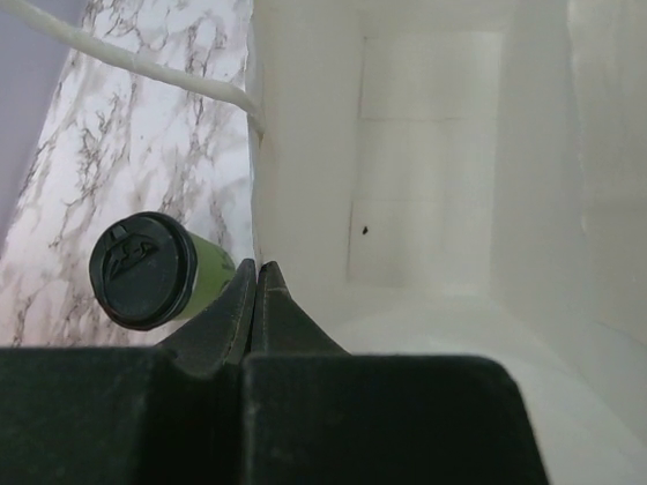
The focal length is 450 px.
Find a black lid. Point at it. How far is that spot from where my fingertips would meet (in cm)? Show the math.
Where the fingertips would meet: pixel (261, 270), depth ≈ 14.9 cm
Black lid: pixel (142, 260), depth ≈ 33.6 cm
Ahead = object depth - fingertip depth = 33.6 - 14.9 = 18.7 cm
Right of the fingertips ≈ -9.6 cm
Down from the fingertips ≈ 1.6 cm
Distance = sqrt(ahead^2 + right^2 + down^2) = sqrt(18.7^2 + (-9.6)^2 + 1.6^2) = 21.1 cm
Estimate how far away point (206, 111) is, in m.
0.489
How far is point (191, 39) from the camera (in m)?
0.519
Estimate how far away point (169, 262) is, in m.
0.326
